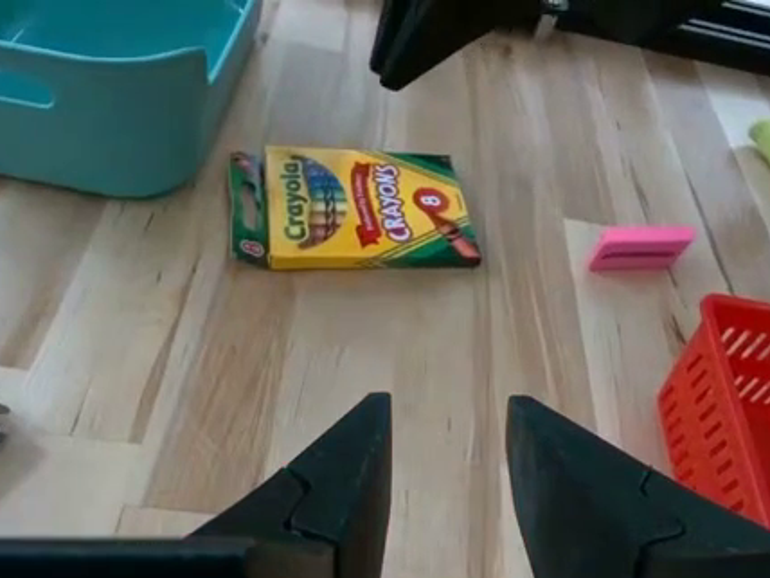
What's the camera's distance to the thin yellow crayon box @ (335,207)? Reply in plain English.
30.3cm or so.
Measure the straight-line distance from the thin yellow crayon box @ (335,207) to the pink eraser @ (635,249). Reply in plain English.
Just about 16.5cm.
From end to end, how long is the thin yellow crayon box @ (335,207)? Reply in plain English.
Around 12.5cm, longest side.
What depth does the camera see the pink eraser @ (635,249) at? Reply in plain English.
Estimated at 31.9cm.
